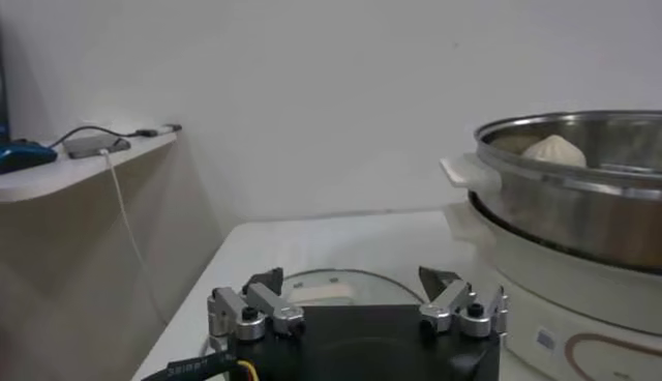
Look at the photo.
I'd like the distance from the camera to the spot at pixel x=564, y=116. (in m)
0.456 metres
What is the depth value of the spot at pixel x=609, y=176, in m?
0.236 metres
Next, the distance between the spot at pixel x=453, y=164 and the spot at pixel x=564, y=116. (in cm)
21.4 centimetres
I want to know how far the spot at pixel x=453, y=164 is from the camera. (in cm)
37.0 centimetres
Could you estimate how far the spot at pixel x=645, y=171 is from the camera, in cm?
42.5 centimetres
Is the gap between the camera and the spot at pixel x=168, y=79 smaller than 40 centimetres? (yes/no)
no
